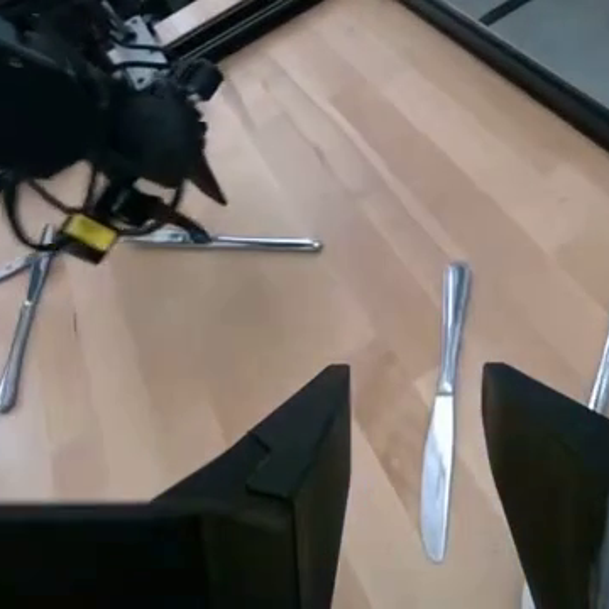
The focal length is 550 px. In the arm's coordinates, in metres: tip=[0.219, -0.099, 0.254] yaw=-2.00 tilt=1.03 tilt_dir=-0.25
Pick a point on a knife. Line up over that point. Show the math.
Knife: at (437, 479)
Where the gripper would land: (515, 599)
Gap right in the picture: about -0.037 m
Gap up in the picture: about 0.070 m
Picture right, in the arm's axes = (cos(yaw), sin(yaw)) = (cos(-2.00), sin(-2.00)) = (-0.416, -0.909)
Picture up, in the arm's axes = (-sin(yaw), cos(yaw)) = (0.909, -0.416)
Move = gap right * picture right + gap up * picture up = -0.037 * (-0.416, -0.909) + 0.070 * (0.909, -0.416) = (0.079, 0.005) m
Target = tip + move = (0.219, -0.099) + (0.079, 0.005) = (0.298, -0.094) m
Length of the move = sqrt(0.079^2 + 0.005^2) = 0.079 m
Lined up before moving (within 0.02 m)? 0.079 >= 0.02, so no
